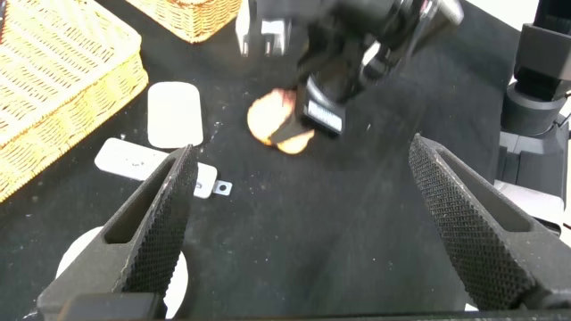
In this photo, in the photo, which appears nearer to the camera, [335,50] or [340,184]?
[335,50]

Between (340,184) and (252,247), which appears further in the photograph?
(340,184)

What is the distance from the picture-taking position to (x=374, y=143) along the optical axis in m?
0.409

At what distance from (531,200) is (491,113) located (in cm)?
15.1

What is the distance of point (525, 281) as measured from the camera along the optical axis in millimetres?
66

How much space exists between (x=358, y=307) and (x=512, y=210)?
0.263 m

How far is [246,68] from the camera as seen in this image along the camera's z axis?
42.3cm

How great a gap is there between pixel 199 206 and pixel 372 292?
212 millimetres

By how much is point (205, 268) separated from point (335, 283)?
13.8 centimetres

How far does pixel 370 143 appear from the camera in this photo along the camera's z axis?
40.7 centimetres

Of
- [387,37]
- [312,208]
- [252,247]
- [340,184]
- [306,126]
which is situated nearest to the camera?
[387,37]

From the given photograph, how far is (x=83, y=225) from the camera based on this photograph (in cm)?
28.4

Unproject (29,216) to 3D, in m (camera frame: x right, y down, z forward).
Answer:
(-0.243, 0.055, 0.278)

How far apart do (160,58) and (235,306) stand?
32.9 cm

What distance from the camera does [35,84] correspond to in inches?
13.06

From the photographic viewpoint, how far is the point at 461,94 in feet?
1.611

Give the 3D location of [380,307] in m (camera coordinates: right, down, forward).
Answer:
(0.109, 0.160, 0.309)

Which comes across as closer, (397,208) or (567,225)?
(397,208)

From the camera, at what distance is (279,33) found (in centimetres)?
22.6

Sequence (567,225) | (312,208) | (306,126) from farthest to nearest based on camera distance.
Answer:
(567,225) > (312,208) > (306,126)

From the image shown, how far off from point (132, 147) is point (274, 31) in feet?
0.675

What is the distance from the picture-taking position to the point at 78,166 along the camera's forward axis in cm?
30.9

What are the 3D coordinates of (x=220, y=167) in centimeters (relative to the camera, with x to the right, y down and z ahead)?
(-7.0, 0.9, 34.4)
